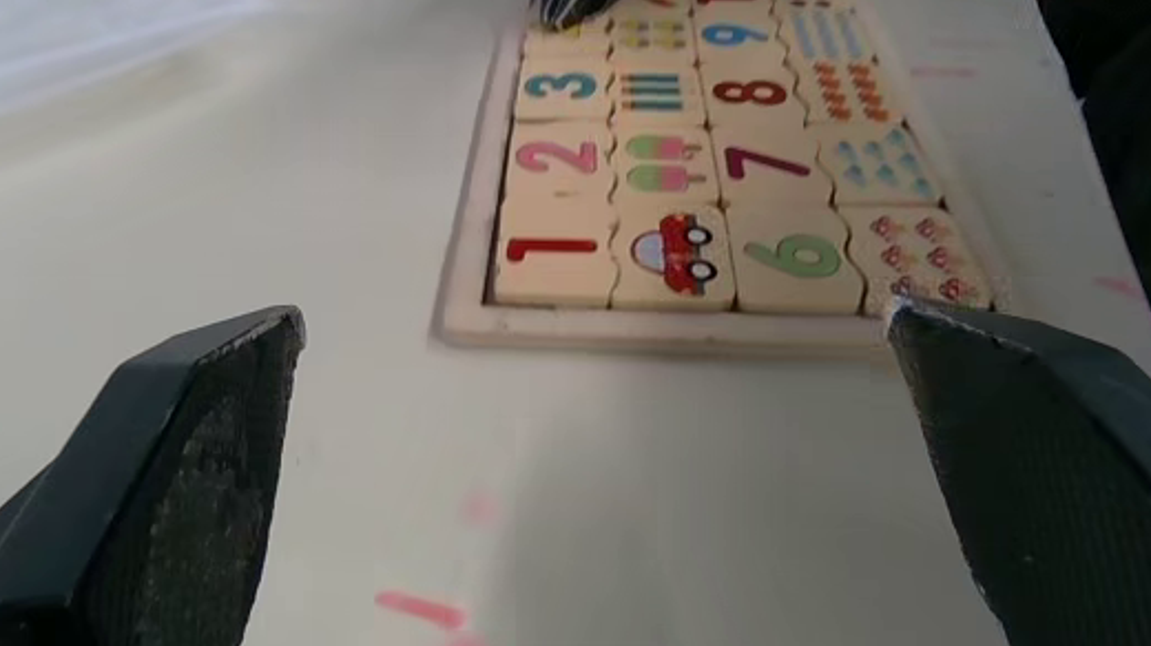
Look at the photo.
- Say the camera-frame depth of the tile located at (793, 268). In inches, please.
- 7.9 inches
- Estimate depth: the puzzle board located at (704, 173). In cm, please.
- 23.0 centimetres
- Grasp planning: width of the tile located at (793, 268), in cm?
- 2.7 centimetres
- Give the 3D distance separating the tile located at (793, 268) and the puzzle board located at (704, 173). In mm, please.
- 40 millimetres
